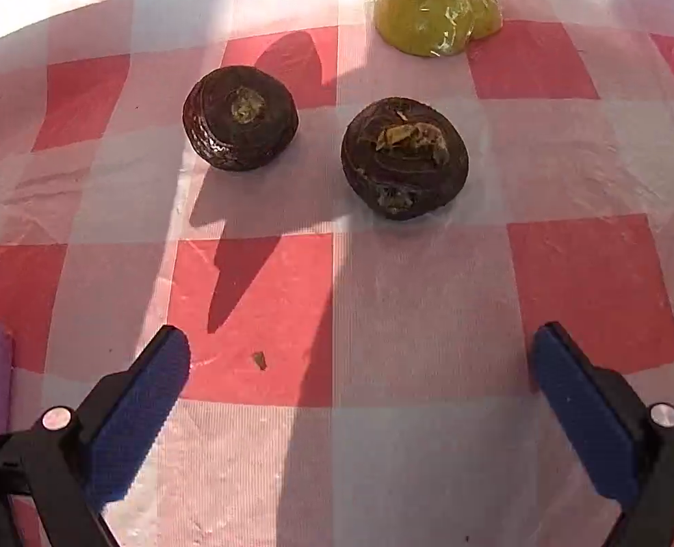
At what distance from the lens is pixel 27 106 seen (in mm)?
183

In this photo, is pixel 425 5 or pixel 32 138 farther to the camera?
pixel 32 138

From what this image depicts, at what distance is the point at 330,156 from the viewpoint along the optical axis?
147mm

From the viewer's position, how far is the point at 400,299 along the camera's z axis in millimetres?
125

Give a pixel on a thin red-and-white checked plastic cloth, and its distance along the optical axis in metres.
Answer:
(590, 281), 0.118 metres

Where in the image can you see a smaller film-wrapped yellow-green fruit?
(436, 9)

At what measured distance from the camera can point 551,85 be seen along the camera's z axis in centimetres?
14.7

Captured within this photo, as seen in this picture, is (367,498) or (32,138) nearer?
(367,498)

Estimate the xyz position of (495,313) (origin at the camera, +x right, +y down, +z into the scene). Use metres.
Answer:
(0.047, 0.013, 0.120)

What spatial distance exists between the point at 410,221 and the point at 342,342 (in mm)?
44

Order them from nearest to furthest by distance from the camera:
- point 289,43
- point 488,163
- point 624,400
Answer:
point 624,400, point 488,163, point 289,43

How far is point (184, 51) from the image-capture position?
183 millimetres

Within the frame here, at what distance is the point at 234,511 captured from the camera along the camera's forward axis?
0.357 ft

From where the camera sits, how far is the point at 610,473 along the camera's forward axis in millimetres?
64

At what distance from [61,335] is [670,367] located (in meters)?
0.214

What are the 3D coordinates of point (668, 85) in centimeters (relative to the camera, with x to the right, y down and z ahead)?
(15.8, -8.3, 13.9)

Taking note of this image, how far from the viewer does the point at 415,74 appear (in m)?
0.158

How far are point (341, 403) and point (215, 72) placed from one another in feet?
0.377

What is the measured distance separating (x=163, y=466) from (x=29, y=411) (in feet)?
0.219
